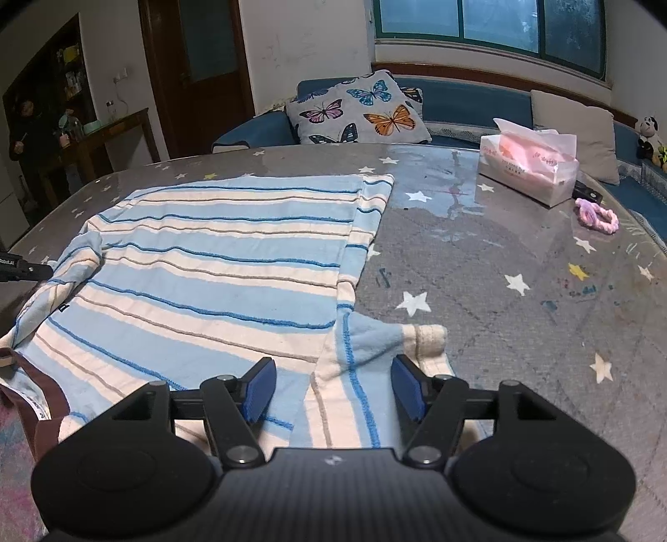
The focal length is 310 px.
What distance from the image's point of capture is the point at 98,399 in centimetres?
15.3

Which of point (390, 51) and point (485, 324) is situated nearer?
point (485, 324)

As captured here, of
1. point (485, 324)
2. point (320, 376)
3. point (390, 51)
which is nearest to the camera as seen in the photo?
point (320, 376)

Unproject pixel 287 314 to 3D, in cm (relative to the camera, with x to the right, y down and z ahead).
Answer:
(-2.9, 1.7, 19.9)

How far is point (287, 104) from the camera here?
145.5cm

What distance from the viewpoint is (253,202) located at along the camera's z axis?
0.338 metres

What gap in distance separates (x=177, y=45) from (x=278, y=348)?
2719 mm

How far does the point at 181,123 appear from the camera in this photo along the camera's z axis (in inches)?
80.34

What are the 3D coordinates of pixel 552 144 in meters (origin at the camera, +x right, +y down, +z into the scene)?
(0.262, -0.172, 0.273)

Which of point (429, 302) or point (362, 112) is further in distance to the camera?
point (362, 112)

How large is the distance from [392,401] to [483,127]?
177.8 cm

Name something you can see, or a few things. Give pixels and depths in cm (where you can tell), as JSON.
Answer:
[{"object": "pink tissue pack", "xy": [529, 166], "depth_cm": 29.4}, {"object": "blue sofa", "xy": [466, 103], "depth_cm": 136.4}, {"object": "pink hair tie", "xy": [595, 215]}, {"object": "grey star-patterned table", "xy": [479, 299], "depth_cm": 20.0}, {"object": "butterfly cushion", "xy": [358, 111], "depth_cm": 128.6}]

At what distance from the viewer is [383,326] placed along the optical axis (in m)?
0.162

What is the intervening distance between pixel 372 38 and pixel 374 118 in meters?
0.927

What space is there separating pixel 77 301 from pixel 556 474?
0.366 meters

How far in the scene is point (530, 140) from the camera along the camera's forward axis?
29.5 cm

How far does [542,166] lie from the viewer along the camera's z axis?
0.920 feet

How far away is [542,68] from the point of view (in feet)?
4.805
